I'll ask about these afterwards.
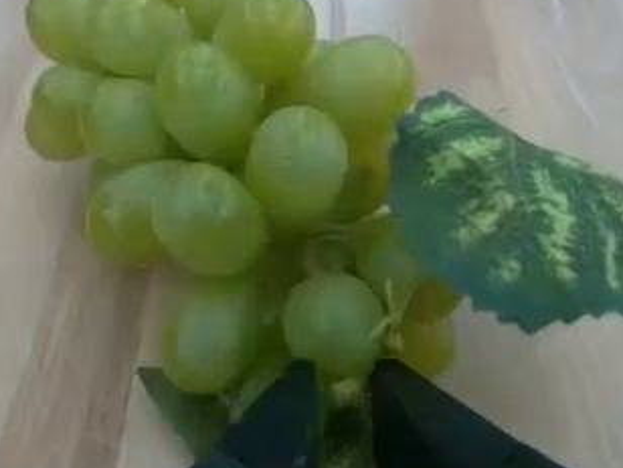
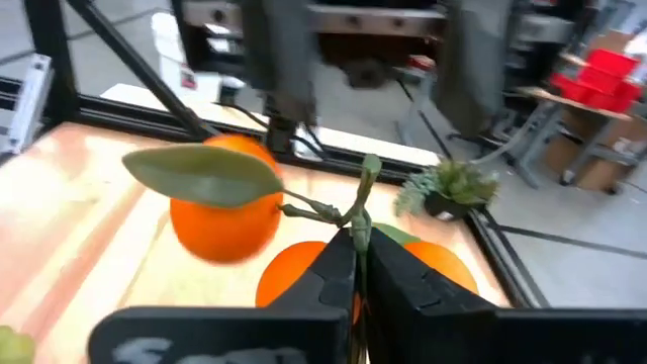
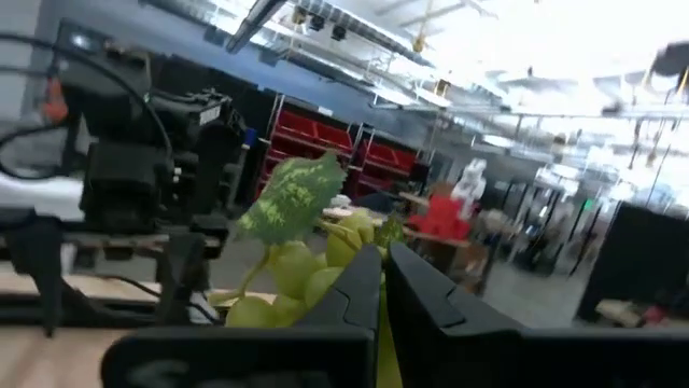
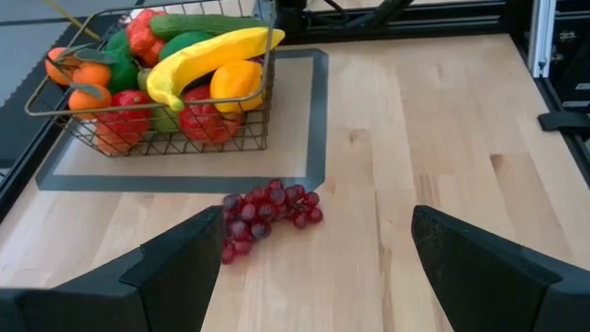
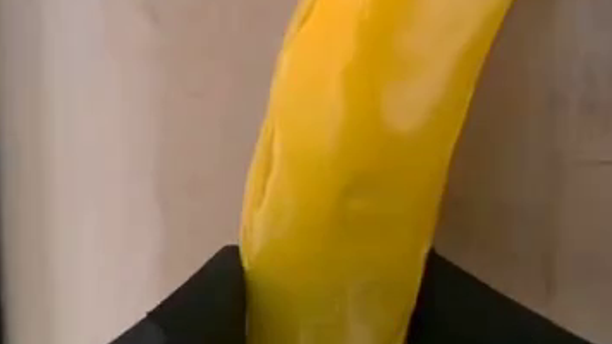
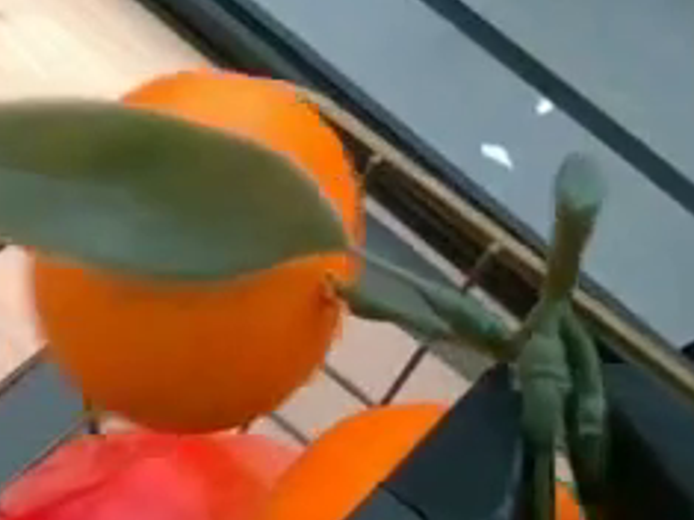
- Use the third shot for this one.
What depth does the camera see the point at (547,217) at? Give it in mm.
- 5103mm.
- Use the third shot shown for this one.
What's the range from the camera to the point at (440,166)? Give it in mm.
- 5270mm.
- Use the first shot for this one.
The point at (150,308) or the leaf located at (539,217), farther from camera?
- The point at (150,308).
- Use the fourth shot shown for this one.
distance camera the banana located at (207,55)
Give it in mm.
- 370mm.
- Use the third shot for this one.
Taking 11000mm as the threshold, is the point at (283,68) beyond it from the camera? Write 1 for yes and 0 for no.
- 0
